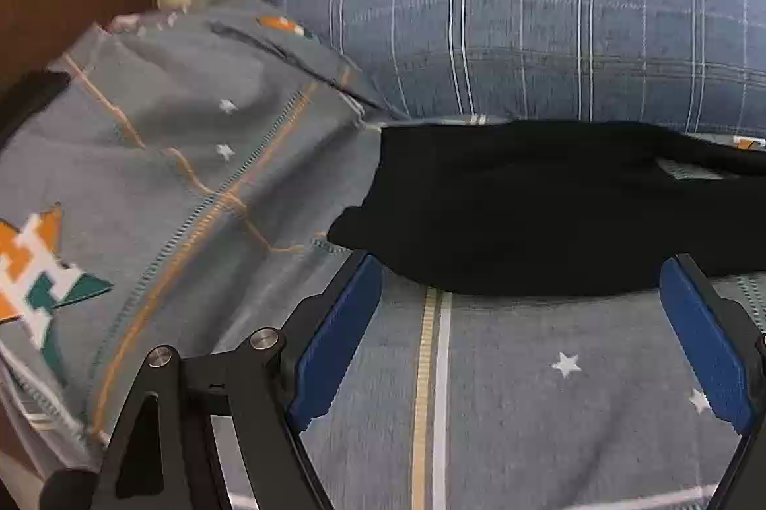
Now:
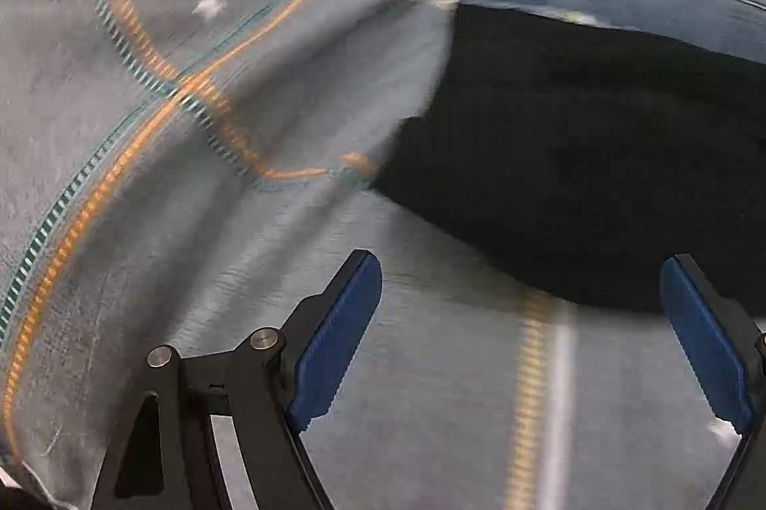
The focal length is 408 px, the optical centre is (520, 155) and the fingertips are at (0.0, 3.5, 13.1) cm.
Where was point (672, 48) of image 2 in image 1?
[549, 127]
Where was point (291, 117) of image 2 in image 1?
[283, 216]
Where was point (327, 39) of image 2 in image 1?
[300, 164]
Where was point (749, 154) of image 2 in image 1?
[616, 189]
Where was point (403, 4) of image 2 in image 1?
[347, 132]
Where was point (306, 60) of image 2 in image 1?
[288, 179]
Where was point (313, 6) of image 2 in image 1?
[288, 143]
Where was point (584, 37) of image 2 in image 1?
[481, 133]
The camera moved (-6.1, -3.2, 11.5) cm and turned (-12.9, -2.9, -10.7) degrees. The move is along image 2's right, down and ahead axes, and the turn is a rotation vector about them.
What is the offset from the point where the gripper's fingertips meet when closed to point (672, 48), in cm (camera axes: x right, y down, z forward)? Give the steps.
In image 1: (549, 127)
Lens distortion: too large to triangulate
Estimated depth ≈ 27.8 cm
Right of the camera ≈ 11.2 cm
Down from the camera ≈ -7.9 cm
From the fingertips = (right, down, depth) − fingertips = (11.2, -7.9, 27.8) − (0.0, 3.5, 13.1) = (11.2, -11.4, 14.7) cm
Would closing now pinch that exact spot? no
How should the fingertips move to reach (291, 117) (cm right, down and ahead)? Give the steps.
In image 1: (283, 216)
Lens distortion: too large to triangulate
Estimated depth ≈ 18.0 cm
Right of the camera ≈ -11.4 cm
Down from the camera ≈ -1.9 cm
From the fingertips = (right, down, depth) − fingertips = (-11.4, -1.9, 18.0) − (0.0, 3.5, 13.1) = (-11.4, -5.4, 4.9) cm
Would closing now pinch that exact spot? no
